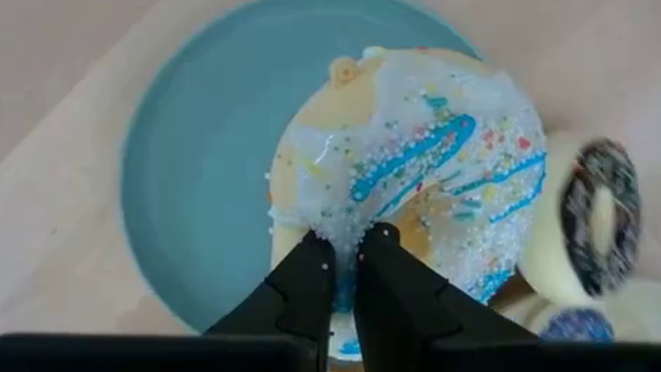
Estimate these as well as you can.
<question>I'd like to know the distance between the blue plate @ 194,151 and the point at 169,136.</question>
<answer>Approx. 0.5 inches.</answer>
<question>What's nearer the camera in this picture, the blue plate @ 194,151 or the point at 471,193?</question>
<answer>The point at 471,193.</answer>
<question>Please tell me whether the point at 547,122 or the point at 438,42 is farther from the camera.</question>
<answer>The point at 547,122.</answer>
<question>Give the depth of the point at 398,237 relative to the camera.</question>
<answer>Approx. 4.2 inches.</answer>
